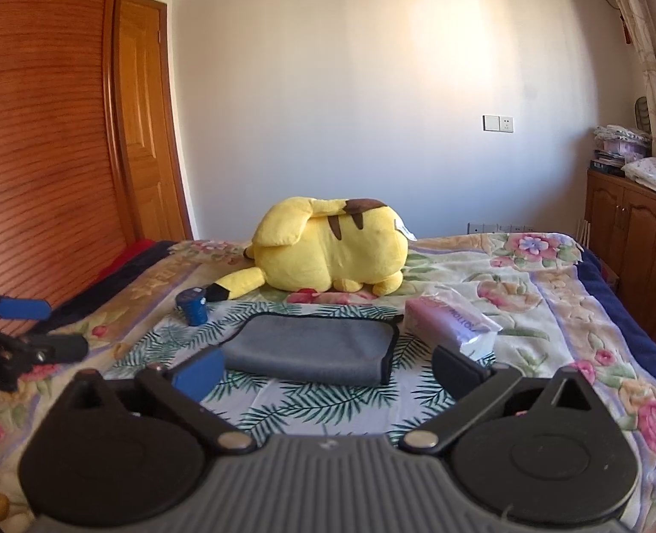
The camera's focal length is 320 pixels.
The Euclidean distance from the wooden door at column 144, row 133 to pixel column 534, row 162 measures 2.2 meters.
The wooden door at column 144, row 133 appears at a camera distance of 1.5 meters.
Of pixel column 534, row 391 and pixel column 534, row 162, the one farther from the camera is pixel column 534, row 162.
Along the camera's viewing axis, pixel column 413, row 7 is 1.2 meters out.
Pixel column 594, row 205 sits 1.3 meters from the camera.
